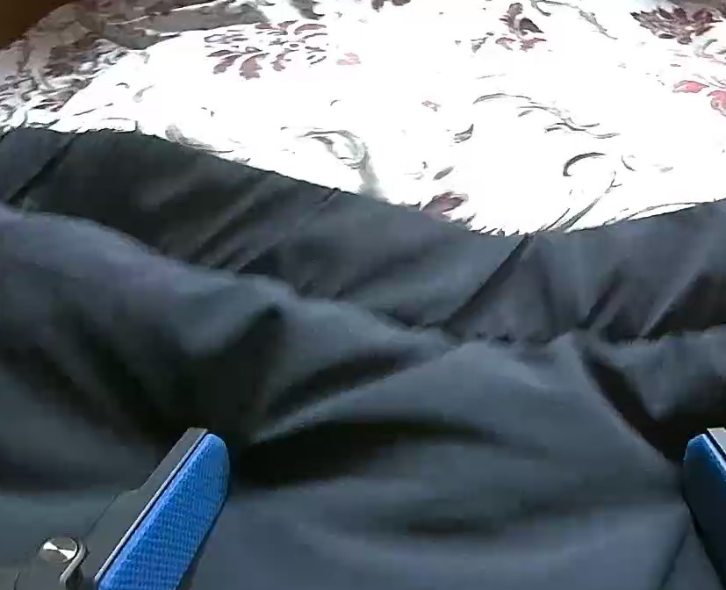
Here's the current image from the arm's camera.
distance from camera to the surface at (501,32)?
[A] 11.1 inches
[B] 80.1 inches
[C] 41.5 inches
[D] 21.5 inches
D
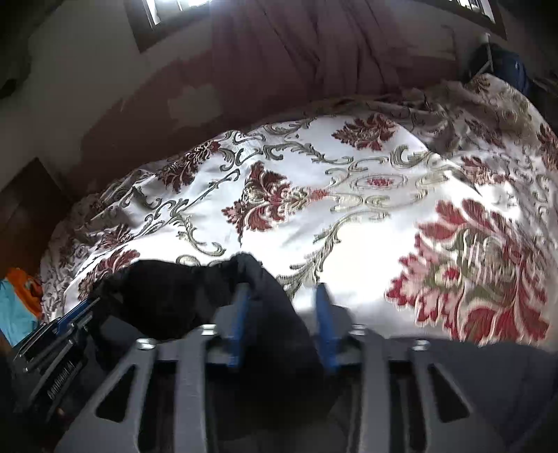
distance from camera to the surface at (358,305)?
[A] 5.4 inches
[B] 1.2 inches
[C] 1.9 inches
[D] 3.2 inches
A
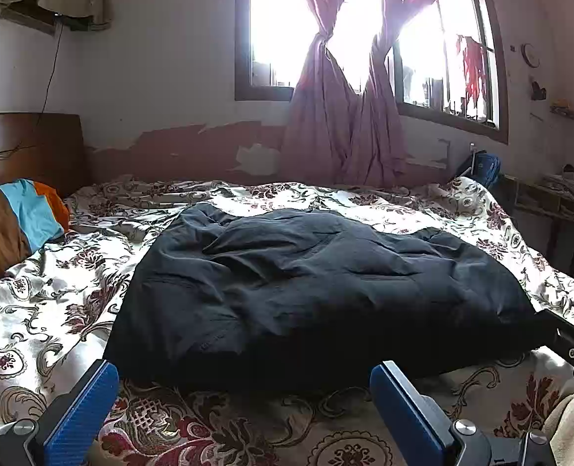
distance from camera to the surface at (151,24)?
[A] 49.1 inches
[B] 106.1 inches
A
